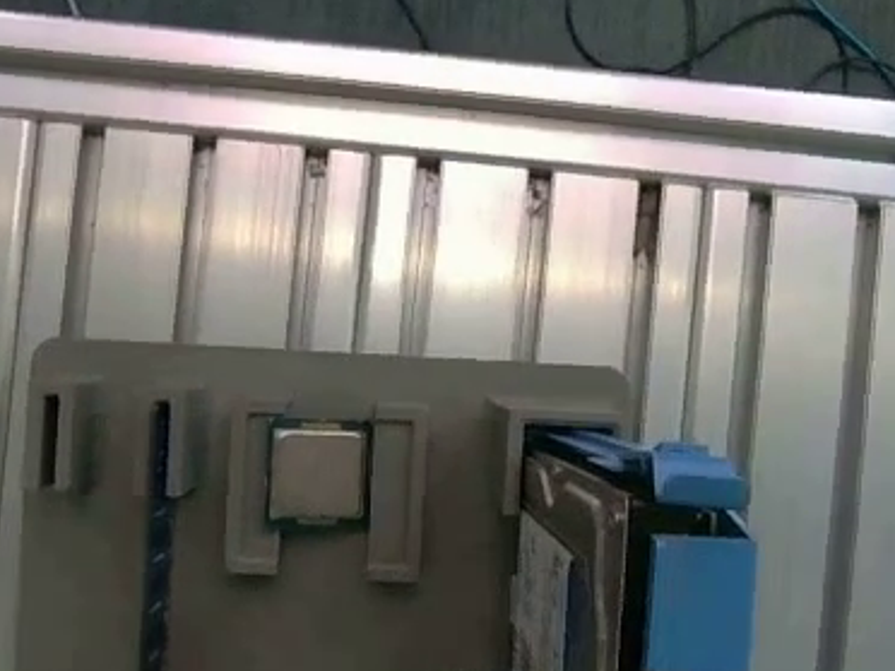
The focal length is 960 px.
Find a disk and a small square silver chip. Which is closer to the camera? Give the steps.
Disk: pixel (576, 595), depth ~ 21.4 cm
Small square silver chip: pixel (316, 472), depth ~ 31.9 cm
Compare the depths: 21.4 < 31.9
Closer: disk
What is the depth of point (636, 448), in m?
0.21
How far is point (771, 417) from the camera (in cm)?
34.2
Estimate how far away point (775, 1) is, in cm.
119.4
